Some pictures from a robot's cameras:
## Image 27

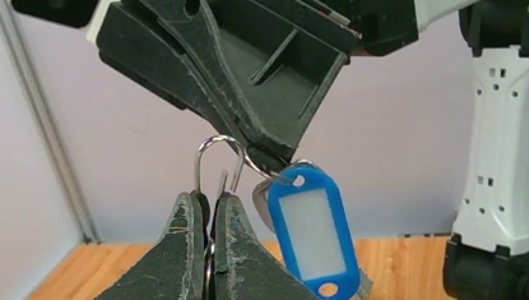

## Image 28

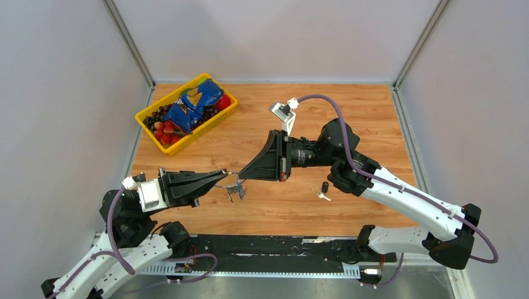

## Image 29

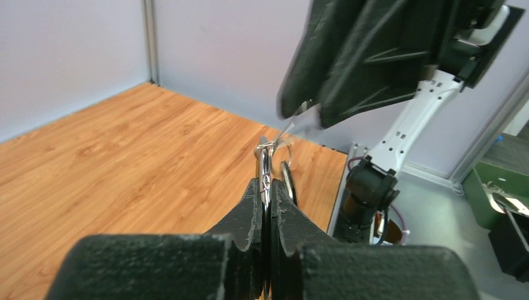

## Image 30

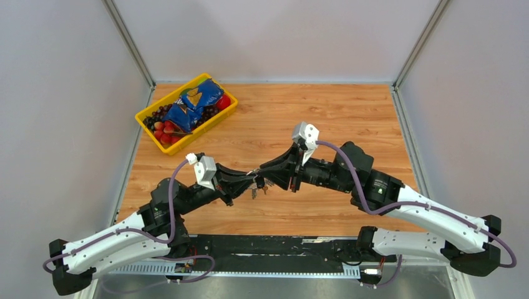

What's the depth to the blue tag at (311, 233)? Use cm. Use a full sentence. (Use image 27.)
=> In camera coordinates, the blue tag at (311, 233) has a depth of 16.1 centimetres.
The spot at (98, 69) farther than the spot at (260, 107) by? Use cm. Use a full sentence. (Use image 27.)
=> How much farther the spot at (98, 69) is than the spot at (260, 107) from the camera: 79.6 centimetres.
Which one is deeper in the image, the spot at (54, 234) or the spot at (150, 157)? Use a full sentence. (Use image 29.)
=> Checking the spot at (150, 157) against the spot at (54, 234), the farther from the camera turns out to be the spot at (150, 157).
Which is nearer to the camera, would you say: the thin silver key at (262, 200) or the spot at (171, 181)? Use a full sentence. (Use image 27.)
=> Between the thin silver key at (262, 200) and the spot at (171, 181), the one more in the foreground is the thin silver key at (262, 200).
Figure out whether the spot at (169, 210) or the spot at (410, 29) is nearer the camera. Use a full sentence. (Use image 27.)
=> Checking the spot at (410, 29) against the spot at (169, 210), the one with less depth is the spot at (410, 29).
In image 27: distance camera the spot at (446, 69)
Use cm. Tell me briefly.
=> The depth of the spot at (446, 69) is 82.0 centimetres.
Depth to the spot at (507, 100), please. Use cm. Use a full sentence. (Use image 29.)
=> By my estimate, the spot at (507, 100) is 61.8 centimetres from the camera.
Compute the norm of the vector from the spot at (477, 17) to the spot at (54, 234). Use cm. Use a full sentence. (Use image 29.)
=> Taking depth into account, the spot at (477, 17) and the spot at (54, 234) are 62.5 centimetres apart.
